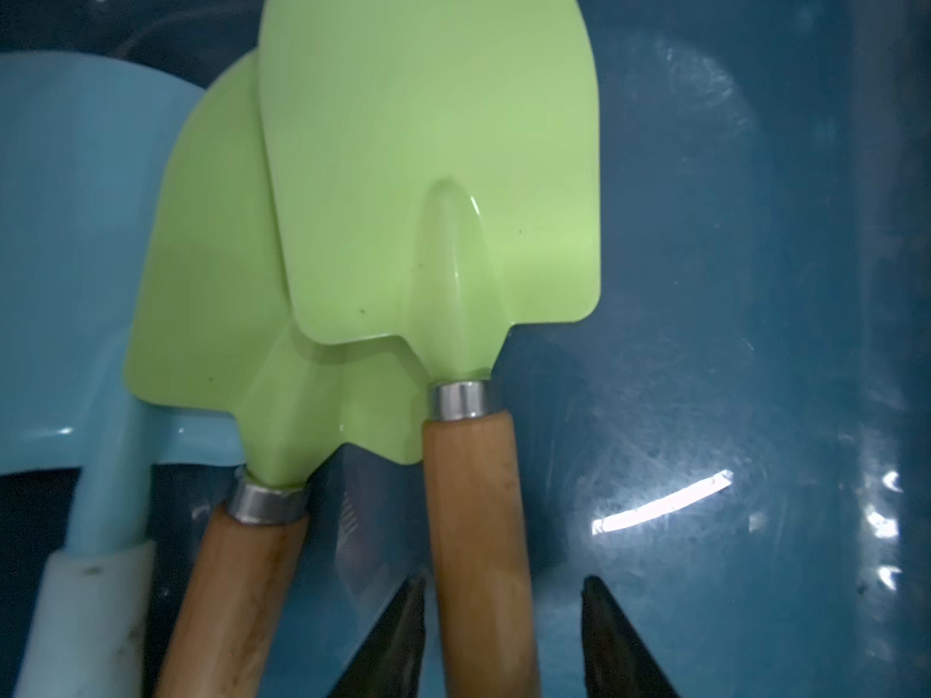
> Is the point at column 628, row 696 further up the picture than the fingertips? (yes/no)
No.
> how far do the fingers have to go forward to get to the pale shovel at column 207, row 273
About 1.8cm, forward only.
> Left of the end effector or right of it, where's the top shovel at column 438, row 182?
Should be left.
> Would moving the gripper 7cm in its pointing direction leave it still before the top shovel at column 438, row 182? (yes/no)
No.
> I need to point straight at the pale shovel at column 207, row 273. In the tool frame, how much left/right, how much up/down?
Shift 6.4cm to the left and 6.2cm up.
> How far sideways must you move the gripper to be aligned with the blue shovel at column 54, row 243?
From here, 8.8cm to the left.
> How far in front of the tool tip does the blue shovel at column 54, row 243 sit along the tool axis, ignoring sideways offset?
The blue shovel at column 54, row 243 is 1.3cm ahead.
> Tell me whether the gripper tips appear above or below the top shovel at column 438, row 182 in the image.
The gripper tips appear below the top shovel at column 438, row 182 in the image.
